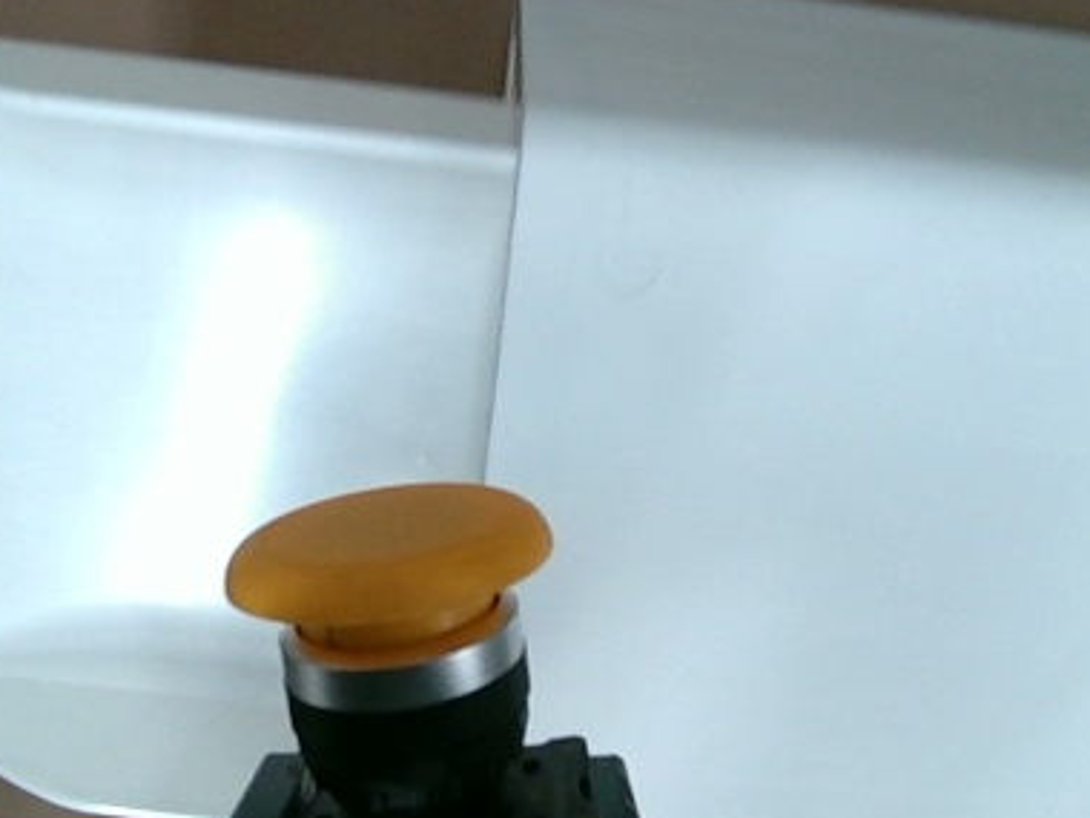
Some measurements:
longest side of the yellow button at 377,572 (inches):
1.5
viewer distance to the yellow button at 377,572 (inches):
4.9
